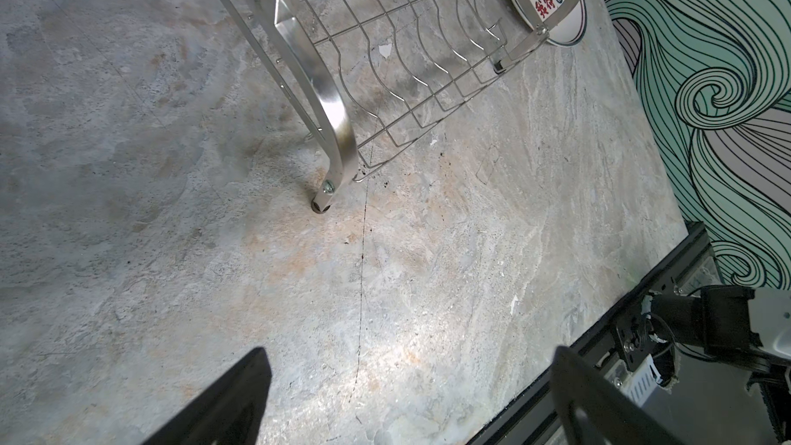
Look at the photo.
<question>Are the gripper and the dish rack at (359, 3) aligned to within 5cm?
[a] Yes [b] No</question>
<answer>b</answer>
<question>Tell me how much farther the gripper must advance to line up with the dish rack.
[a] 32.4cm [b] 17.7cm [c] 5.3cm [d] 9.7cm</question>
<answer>a</answer>
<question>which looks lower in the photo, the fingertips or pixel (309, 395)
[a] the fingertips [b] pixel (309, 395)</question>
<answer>b</answer>
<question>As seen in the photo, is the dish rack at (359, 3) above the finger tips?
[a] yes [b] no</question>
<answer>a</answer>
